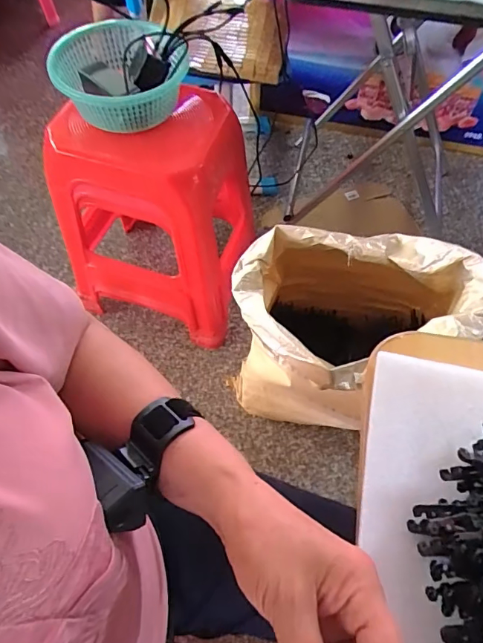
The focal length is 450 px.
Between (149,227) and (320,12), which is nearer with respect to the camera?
(320,12)

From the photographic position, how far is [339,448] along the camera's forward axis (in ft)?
3.535

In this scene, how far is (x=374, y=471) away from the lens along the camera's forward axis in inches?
13.65

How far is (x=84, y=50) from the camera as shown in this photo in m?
0.873

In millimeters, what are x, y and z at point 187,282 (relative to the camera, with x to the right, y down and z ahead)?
(-121, -88, 1010)

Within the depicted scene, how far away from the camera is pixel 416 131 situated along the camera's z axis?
4.914ft

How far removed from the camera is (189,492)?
0.293 m

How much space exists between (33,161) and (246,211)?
0.913 metres

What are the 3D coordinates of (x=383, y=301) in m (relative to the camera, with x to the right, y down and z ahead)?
(0.312, -0.045, 0.991)

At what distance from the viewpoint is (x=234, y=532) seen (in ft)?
0.837

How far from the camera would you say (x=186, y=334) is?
1226mm

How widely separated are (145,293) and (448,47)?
1.077 meters

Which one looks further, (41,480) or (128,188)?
(128,188)

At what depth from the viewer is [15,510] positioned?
213 mm

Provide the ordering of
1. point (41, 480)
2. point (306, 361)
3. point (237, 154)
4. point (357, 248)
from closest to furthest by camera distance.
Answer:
1. point (41, 480)
2. point (306, 361)
3. point (357, 248)
4. point (237, 154)

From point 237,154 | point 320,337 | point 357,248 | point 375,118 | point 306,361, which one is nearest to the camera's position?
point 306,361

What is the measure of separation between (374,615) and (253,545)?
0.067 metres

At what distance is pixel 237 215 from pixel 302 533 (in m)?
0.992

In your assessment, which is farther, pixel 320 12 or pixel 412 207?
pixel 412 207

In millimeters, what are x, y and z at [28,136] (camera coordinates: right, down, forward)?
(-787, -683, 1663)

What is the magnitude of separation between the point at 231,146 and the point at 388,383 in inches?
30.89

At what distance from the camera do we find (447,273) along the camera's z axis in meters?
0.744

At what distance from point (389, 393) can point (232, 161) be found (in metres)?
0.808
